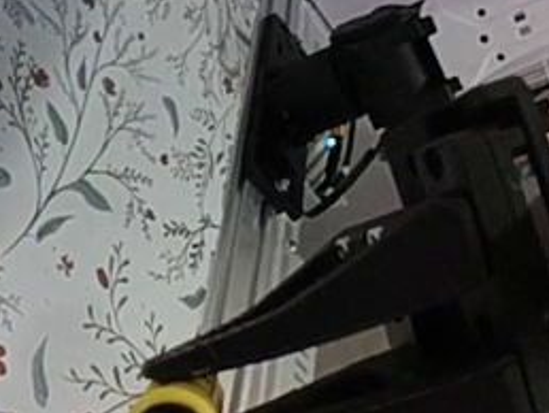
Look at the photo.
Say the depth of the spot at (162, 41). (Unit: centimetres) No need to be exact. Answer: 48 cm
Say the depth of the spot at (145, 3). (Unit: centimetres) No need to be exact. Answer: 47 cm
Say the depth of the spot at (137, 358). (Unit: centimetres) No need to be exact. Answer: 36 cm
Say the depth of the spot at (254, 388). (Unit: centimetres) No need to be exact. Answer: 44 cm
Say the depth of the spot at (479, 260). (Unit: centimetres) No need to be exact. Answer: 15 cm
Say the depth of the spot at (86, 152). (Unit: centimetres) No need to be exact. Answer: 37 cm
